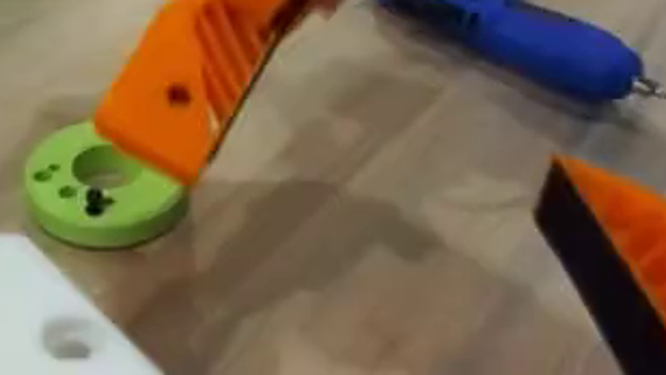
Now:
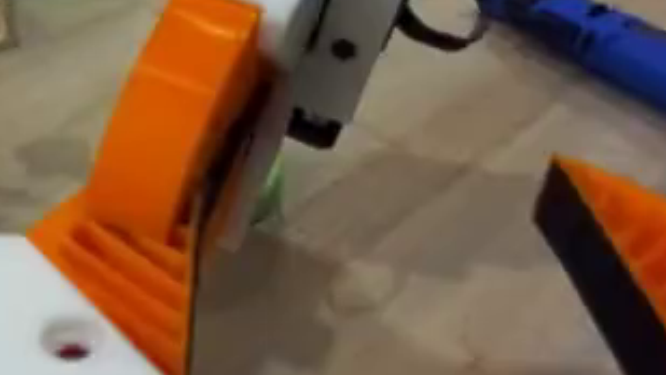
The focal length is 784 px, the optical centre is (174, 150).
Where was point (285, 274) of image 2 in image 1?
[198, 281]
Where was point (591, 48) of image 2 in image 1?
[476, 29]
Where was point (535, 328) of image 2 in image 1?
[443, 309]
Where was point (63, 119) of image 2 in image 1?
out of view
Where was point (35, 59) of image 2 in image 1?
out of view
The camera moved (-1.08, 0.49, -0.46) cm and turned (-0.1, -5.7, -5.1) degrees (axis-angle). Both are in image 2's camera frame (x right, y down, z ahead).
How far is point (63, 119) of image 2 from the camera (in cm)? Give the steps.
Match in image 1: out of view, so can't triangulate
Depth by eye ≈ 48.0 cm
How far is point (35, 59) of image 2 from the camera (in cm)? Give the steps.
Match in image 1: out of view, so can't triangulate
Depth by eye ≈ 53.2 cm
